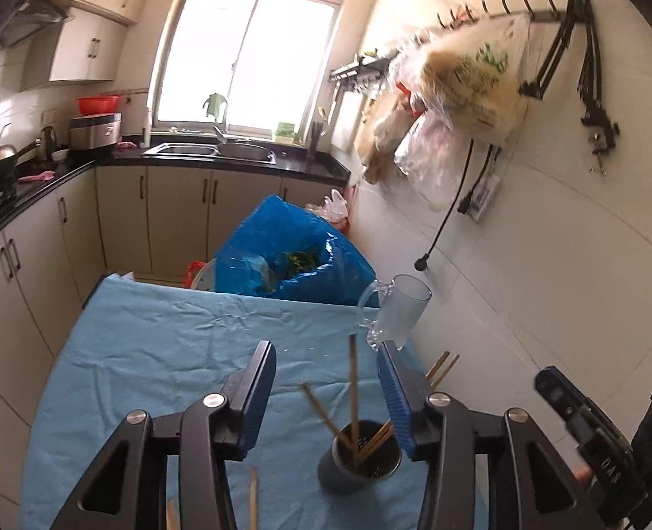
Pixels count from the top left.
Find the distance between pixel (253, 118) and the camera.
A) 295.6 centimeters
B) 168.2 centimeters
B
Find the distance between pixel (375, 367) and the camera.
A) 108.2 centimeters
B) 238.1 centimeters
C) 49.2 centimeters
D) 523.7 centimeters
C
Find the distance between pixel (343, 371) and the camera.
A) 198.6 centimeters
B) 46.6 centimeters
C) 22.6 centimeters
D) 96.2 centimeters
B
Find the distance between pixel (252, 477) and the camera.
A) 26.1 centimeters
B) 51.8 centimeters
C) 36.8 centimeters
A
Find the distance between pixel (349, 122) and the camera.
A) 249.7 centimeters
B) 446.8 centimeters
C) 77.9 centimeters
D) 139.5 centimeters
D
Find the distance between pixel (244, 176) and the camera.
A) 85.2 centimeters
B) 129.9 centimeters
B
